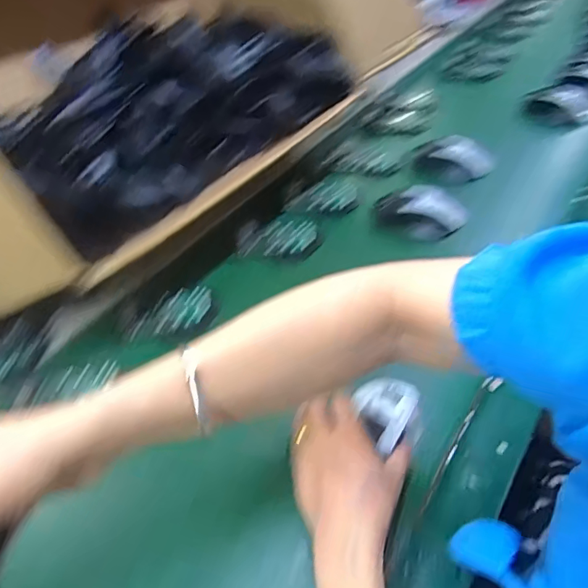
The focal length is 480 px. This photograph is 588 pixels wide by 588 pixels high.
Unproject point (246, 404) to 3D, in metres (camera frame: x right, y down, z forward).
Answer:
(-0.031, 0.070, 0.310)

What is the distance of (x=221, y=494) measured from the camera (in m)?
0.438

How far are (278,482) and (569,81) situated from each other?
2.919ft

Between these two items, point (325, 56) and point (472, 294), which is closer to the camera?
point (472, 294)

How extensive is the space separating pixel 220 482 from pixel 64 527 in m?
0.129

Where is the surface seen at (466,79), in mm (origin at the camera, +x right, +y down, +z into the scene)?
(362, -451, 1020)

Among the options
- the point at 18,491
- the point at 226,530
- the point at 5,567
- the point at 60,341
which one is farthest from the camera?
the point at 60,341

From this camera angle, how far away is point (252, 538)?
0.420 metres

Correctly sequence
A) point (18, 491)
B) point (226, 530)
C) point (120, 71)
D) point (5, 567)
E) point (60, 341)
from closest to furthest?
point (18, 491) → point (5, 567) → point (226, 530) → point (60, 341) → point (120, 71)

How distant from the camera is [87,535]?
388 millimetres

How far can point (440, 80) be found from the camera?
3.298ft

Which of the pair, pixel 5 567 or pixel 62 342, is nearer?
pixel 5 567

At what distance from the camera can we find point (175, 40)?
688 millimetres

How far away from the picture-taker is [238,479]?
44.7 cm

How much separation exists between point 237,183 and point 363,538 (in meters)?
0.395

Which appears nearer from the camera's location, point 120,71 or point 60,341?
point 60,341

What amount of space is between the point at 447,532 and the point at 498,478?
66 mm

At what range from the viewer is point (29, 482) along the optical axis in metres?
0.265

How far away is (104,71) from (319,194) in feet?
1.069

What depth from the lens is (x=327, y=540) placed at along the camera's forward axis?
33.5cm

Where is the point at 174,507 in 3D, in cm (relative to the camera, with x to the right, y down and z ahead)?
(-10.4, 18.6, 42.3)

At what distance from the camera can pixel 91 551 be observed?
38.2cm

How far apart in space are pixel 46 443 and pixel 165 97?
0.516 meters
